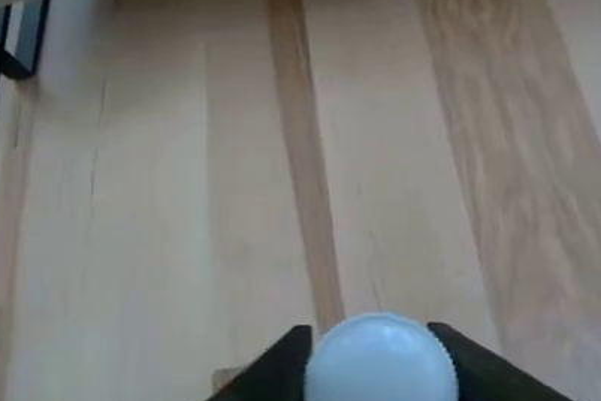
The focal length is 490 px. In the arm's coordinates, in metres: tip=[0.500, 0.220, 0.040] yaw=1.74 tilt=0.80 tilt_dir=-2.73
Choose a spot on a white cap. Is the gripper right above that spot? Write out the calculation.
White cap: at (380, 370)
Where the gripper would land: (369, 346)
Offset right in the image ≈ 0.006 m
Offset up in the image ≈ -0.011 m
Image right, in the arm's axes = (cos(yaw), sin(yaw)) = (cos(1.74), sin(1.74)) = (-0.168, 0.986)
Image up, in the arm's axes = (-sin(yaw), cos(yaw)) = (-0.986, -0.168)
Move = offset right · image right + offset up · image up = 0.006 · (-0.168, 0.986) + (-0.011) · (-0.986, -0.168) = (0.010, 0.008) m
Target = tip + move = (0.500, 0.220) + (0.010, 0.008) = (0.510, 0.228) m
Distance to move = √(0.010² + 0.008²) = 0.013 m
Lined up (within 0.02 m)? 0.013 < 0.02, so yes
